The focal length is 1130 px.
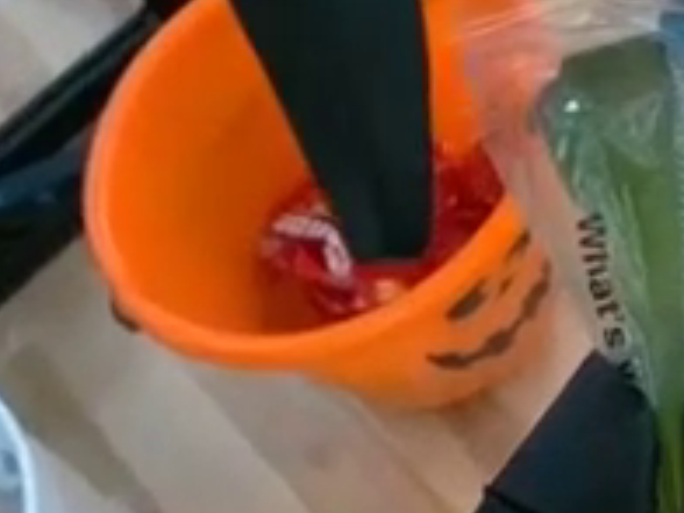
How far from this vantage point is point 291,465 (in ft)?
1.588

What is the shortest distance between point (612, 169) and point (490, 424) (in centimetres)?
36.6

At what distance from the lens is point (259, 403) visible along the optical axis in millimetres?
504

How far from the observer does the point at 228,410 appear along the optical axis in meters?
0.508

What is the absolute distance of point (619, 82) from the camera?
0.099 metres

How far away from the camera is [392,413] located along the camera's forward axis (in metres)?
0.475

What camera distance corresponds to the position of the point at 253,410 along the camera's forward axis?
503 millimetres

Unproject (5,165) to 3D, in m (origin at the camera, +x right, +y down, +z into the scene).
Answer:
(-0.163, -0.046, 0.616)

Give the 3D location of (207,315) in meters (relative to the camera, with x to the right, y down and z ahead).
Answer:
(-0.044, 0.020, 0.415)

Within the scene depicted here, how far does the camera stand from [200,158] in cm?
44.8

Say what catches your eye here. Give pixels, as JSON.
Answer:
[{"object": "clear-wrapped green candy", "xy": [661, 179]}]

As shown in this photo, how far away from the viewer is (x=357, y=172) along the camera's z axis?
92 mm

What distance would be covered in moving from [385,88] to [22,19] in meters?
0.628

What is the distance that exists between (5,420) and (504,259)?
17.2cm
